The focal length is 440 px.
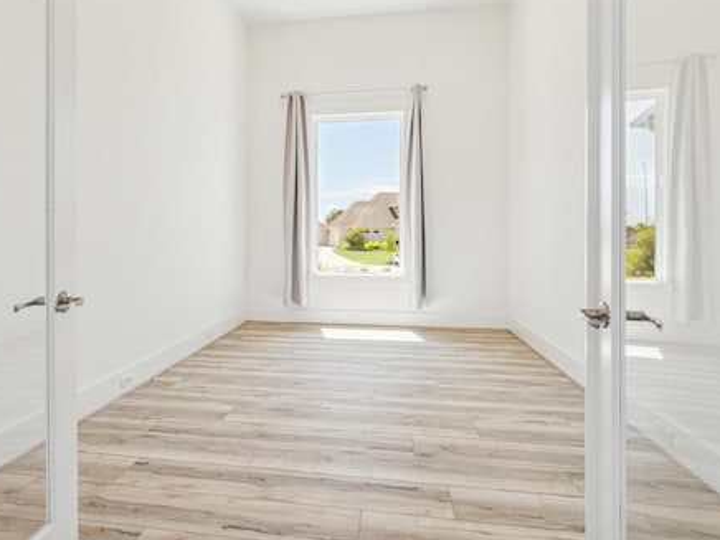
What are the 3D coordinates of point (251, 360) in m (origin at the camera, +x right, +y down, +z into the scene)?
(-0.86, 0.70, 3.43)

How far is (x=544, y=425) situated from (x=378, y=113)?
349 cm

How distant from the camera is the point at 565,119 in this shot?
314cm

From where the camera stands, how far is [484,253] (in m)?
4.77

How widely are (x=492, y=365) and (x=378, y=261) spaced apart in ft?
6.23

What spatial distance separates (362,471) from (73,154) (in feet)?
5.24

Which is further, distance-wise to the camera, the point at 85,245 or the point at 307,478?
the point at 85,245

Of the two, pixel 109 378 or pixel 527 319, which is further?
pixel 527 319

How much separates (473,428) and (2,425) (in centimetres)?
200

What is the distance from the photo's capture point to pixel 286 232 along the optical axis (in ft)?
15.6

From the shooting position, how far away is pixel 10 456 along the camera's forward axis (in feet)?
3.52

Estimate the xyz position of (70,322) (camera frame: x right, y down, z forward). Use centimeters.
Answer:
(-82, 15, 119)

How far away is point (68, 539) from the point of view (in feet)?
3.98

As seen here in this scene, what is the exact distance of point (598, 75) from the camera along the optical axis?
1.13 m

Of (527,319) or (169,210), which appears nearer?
(169,210)

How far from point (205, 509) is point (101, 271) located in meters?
1.44

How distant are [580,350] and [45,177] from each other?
10.0ft

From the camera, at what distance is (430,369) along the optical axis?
3376 mm

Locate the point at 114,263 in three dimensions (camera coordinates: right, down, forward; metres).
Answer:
(-1.44, -0.04, 2.46)

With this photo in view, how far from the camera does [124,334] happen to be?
2590mm

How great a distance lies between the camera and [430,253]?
478 cm

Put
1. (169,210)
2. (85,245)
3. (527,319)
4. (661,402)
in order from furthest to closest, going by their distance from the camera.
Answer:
(527,319) > (169,210) > (85,245) > (661,402)

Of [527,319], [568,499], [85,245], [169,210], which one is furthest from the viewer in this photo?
[527,319]
